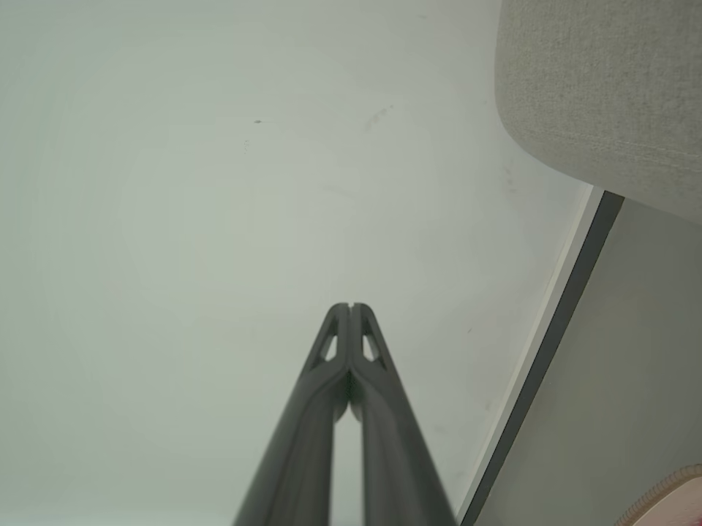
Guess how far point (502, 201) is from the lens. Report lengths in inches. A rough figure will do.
about 23 inches
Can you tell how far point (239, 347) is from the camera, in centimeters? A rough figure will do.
about 66 centimeters
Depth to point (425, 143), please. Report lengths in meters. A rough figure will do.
about 0.54 meters
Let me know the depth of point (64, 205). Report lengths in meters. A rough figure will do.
about 0.54 meters
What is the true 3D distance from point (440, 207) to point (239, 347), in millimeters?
about 443 millimeters
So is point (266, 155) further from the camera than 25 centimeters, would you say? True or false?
true
